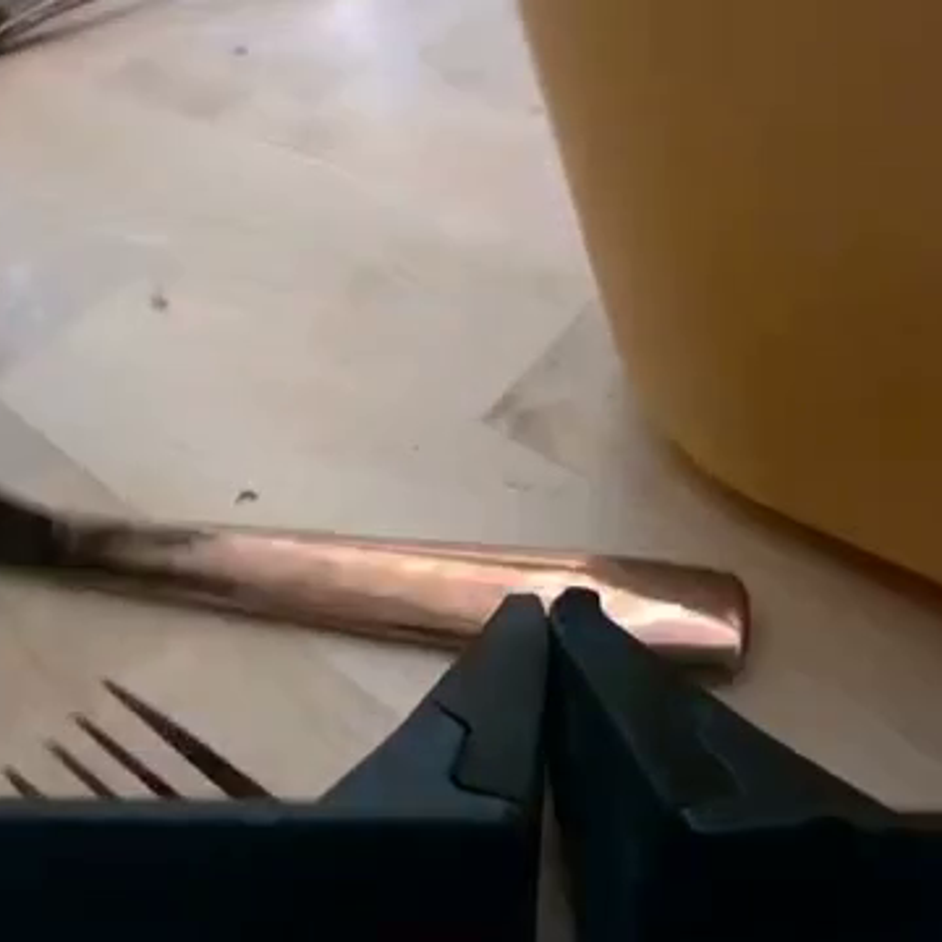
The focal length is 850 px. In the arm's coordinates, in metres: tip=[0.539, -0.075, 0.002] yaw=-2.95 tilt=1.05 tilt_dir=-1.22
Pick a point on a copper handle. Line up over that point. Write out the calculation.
Copper handle: at (671, 608)
Where the gripper would land: (559, 652)
Gap right in the picture ≈ 0.016 m
Gap up in the picture ≈ 0.003 m
Picture right, in the arm's axes = (cos(yaw), sin(yaw)) = (cos(-2.95), sin(-2.95)) = (-0.982, -0.190)
Picture up, in the arm's axes = (-sin(yaw), cos(yaw)) = (0.190, -0.982)
Move = gap right * picture right + gap up * picture up = 0.016 * (-0.982, -0.190) + 0.003 * (0.190, -0.982) = (-0.015, -0.006) m
Target = tip + move = (0.539, -0.075) + (-0.015, -0.006) = (0.524, -0.081) m
Length of the move = sqrt((-0.015)^2 + (-0.006)^2) = 0.016 m
Lined up already (within 0.02 m)? 0.016 < 0.02, so yes
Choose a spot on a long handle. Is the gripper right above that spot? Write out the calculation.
Long handle: at (333, 582)
Where the gripper would land: (559, 652)
Gap right in the picture ≈ -0.033 m
Gap up in the picture ≈ 0.015 m
Picture right, in the arm's axes = (cos(yaw), sin(yaw)) = (cos(-2.95), sin(-2.95)) = (-0.982, -0.190)
Picture up, in the arm's axes = (-sin(yaw), cos(yaw)) = (0.190, -0.982)
Move = gap right * picture right + gap up * picture up = -0.033 * (-0.982, -0.190) + 0.015 * (0.190, -0.982) = (0.035, -0.008) m
Target = tip + move = (0.539, -0.075) + (0.035, -0.008) = (0.574, -0.083) m
Length of the move = sqrt(0.035^2 + (-0.008)^2) = 0.036 m
Lined up (within 0.02 m)? 0.036 >= 0.02, so no
